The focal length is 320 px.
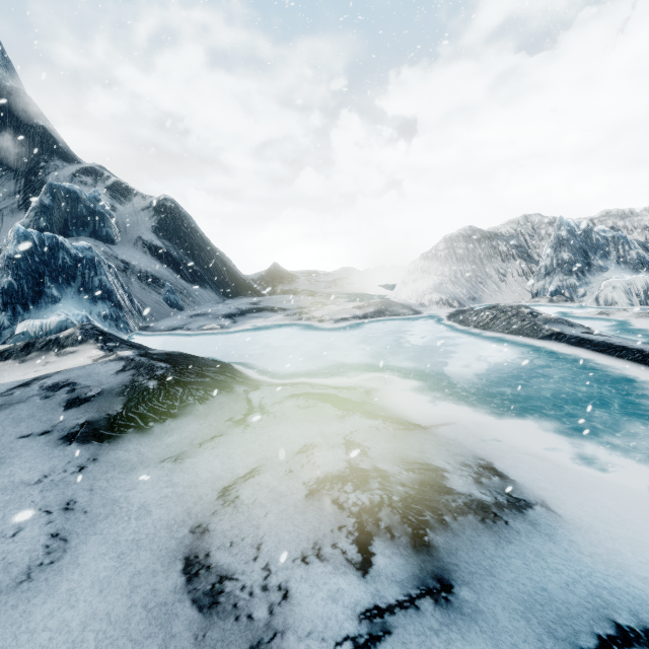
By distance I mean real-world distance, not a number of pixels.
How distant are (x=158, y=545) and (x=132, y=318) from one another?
18325 mm

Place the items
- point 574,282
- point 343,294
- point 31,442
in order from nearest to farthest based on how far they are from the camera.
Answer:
point 31,442 → point 574,282 → point 343,294

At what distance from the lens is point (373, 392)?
280 inches

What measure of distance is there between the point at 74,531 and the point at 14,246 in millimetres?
19990

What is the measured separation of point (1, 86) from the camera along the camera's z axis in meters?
34.5

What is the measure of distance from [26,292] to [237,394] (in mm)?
15918

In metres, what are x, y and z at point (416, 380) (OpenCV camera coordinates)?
(2.29, 1.41, 8.10)

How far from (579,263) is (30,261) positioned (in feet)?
103

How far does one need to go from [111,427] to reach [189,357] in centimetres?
410

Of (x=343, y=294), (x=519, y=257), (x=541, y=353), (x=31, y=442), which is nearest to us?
(x=31, y=442)

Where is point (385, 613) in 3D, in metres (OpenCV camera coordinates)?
(0.43, 2.04, 2.29)

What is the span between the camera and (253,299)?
29.8 metres

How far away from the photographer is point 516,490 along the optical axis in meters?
3.86

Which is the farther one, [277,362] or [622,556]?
[277,362]

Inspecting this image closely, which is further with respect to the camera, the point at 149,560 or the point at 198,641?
the point at 149,560

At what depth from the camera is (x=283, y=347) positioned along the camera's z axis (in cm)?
1336

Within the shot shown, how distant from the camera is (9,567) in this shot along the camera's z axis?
3025mm

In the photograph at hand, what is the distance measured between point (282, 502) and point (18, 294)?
19.2 metres

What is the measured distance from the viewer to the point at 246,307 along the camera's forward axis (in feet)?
68.2

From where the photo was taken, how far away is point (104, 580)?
2885 mm

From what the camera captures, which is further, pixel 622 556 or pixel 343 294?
pixel 343 294

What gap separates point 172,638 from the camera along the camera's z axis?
2326 mm

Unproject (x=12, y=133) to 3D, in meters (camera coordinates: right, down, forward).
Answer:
(-31.71, -19.44, 33.00)
